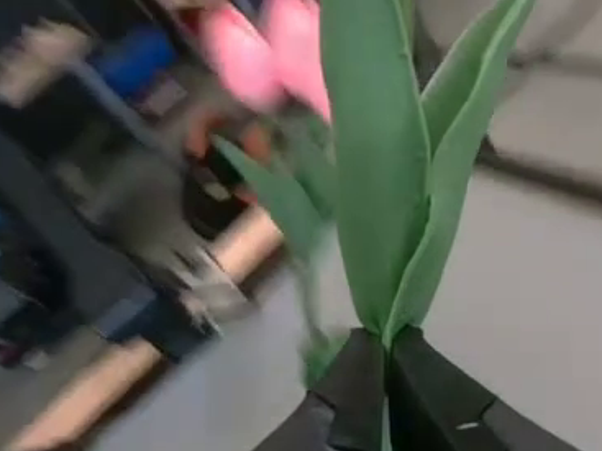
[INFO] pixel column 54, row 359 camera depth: 249.2 cm
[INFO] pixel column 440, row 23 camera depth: 287.9 cm
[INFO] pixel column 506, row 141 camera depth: 191.5 cm
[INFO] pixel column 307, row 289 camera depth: 37.8 cm
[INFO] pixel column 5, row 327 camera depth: 254.0 cm
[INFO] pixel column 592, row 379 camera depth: 35.7 cm
